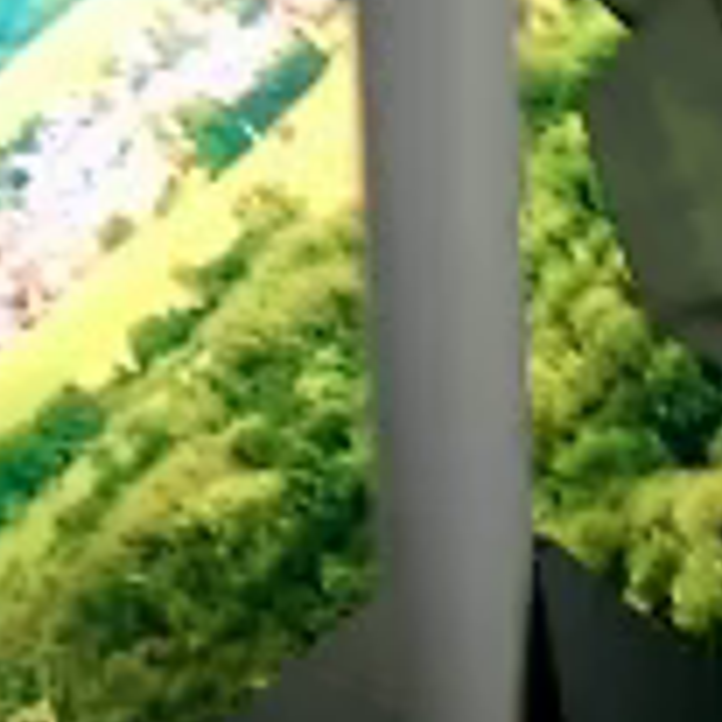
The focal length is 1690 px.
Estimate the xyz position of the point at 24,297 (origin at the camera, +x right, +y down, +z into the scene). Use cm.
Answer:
(-8.3, -1.6, 42.0)

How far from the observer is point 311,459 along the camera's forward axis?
1.389 ft

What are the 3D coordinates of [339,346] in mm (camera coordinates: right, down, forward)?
(-5, -3, 417)

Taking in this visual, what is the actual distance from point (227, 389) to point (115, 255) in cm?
4.3

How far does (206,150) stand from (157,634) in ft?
0.407

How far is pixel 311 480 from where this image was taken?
424 mm

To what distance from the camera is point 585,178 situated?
0.421 m

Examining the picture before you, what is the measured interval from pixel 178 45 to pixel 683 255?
13.4 centimetres

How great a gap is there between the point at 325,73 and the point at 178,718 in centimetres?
16.9

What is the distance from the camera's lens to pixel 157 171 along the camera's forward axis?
41.1cm

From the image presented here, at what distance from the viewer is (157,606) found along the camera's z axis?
43.3 centimetres

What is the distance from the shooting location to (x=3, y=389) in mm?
424

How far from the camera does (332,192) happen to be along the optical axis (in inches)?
16.14

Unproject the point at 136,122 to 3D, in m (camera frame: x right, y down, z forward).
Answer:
(-0.054, -0.058, 0.410)

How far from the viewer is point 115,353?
42.1 cm

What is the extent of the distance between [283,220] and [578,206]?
0.242 ft

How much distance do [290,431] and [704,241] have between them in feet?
0.372

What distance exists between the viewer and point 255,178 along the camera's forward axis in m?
0.410
